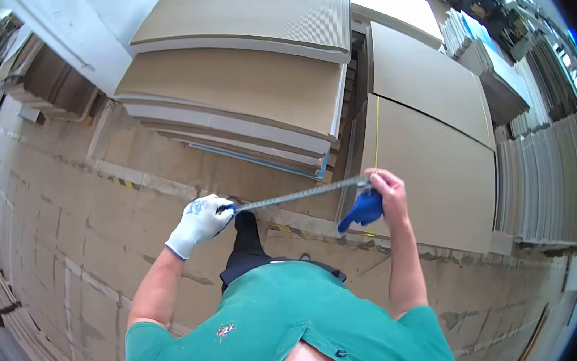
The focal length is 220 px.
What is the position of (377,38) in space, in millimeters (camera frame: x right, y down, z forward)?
(549, -830, 1056)

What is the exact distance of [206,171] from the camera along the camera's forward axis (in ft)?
4.477

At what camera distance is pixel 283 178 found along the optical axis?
4.555 feet

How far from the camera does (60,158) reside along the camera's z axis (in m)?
1.186

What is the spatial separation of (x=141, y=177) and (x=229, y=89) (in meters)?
1.073

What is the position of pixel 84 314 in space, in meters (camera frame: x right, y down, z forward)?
(-1.549, 1.059, 0.929)

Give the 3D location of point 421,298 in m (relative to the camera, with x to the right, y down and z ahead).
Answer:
(0.280, 0.234, 0.351)

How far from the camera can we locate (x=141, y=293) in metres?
0.304

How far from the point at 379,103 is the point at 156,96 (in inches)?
38.47

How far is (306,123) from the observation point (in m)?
0.707

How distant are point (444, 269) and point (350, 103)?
1.439 meters

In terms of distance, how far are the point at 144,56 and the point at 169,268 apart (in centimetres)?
86.2

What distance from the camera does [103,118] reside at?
1334mm

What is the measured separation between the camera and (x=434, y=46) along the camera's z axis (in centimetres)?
117.3

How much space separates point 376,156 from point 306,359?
0.916 meters

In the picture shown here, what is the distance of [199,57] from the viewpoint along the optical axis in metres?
0.661

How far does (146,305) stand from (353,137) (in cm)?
130.2

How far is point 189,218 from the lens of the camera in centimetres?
39.8
